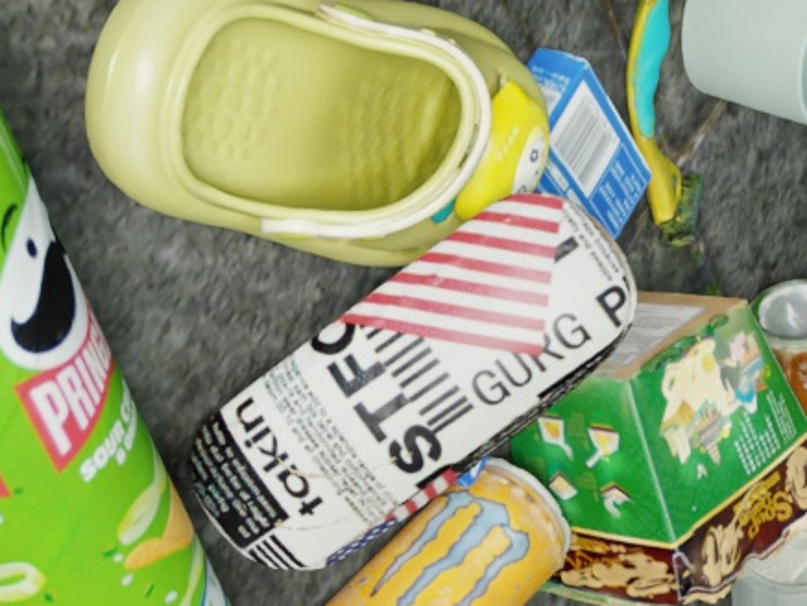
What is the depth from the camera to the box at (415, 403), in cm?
57.6
